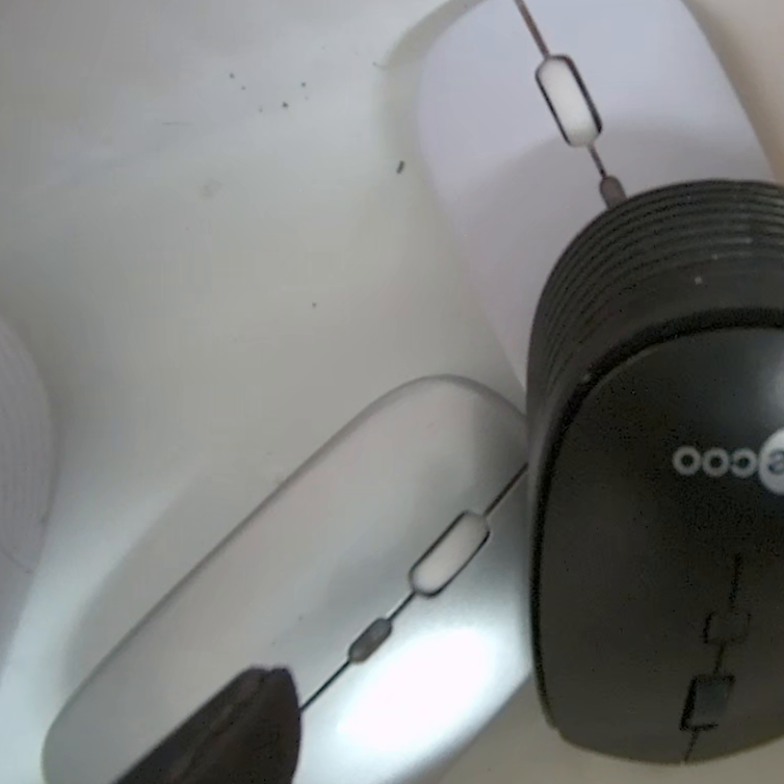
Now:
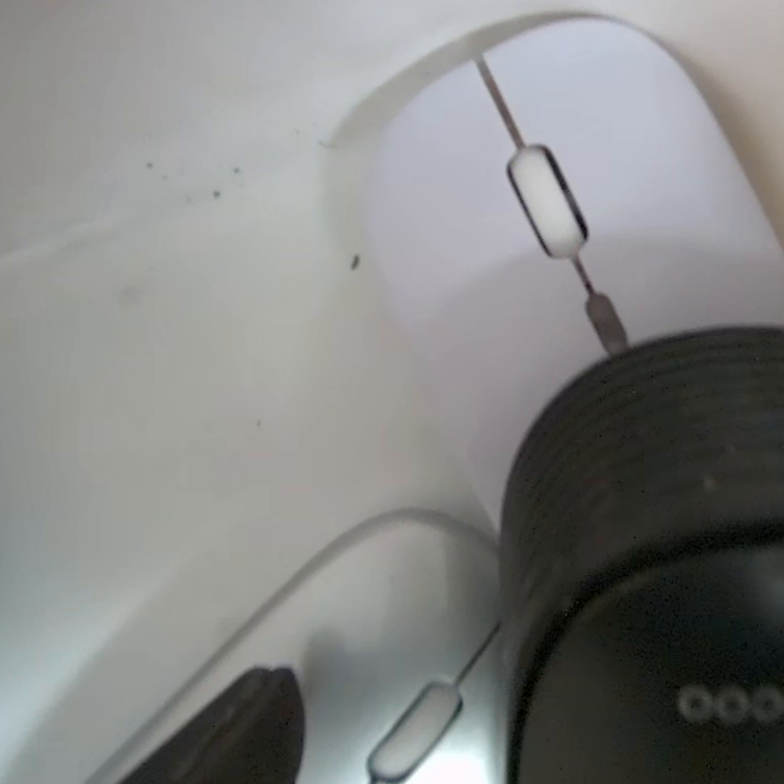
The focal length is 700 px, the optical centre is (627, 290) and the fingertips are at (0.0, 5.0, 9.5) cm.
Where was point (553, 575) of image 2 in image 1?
[574, 359]
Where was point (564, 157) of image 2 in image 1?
[583, 65]
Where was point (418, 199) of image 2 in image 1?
[465, 109]
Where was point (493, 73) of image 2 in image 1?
[524, 0]
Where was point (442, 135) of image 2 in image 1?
[480, 50]
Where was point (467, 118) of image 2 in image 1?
[501, 35]
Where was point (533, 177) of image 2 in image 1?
[557, 80]
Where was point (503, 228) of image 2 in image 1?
[530, 121]
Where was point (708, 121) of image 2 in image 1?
[703, 43]
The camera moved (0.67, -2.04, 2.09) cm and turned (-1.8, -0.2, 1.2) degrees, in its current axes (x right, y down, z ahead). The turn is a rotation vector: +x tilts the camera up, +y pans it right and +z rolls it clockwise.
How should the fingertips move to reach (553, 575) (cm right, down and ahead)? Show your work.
Same point in image 1: (574, 359)
Lens distortion: small
Without the rotation = (574, 359) rotated by (1.8, 0.2, -1.2) degrees = (578, 338)
Disparity in y = 338 - 575 = -237 px
Pixels from centre = 338 - 290 = 48 px
Depth = (focal length × move down - pixels from centre × move ahead) / disparity = (700 × (-2.04) - 48 × 2.09) / (-237) = (-1428 - 100.32) / (-237) = -1528.32 / (-237) = 6.4 cm
Right of the camera = (x - centre x) × depth / focal length = (553 - 627) × 6.4 / 700 = -0.7 cm
Down from the camera = (y - centre y) × depth / focal length = (575 - 290) × 6.4 / 700 = 2.6 cm
From the fingertips = (right, down, depth) - fingertips = (-0.7, 2.6, 6.4) - (0.0, 5.0, 9.5) = (-0.7, -2.4, -3.1) cm
Would closing now pinch that exact spot? no
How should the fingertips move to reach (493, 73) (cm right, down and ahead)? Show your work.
Same point in image 1: (524, 0)
Lens distortion: small, but non-square pixels can throw off triangulation
Estimated depth ≈ 10.3 cm
Right of the camera ≈ -2.0 cm
Down from the camera ≈ -3.0 cm
From the fingertips = (right, down, depth) - fingertips = (-2.0, -3.0, 10.3) - (0.0, 5.0, 9.5) = (-2.0, -8.0, 0.8) cm
Would closing now pinch that exact spot? no
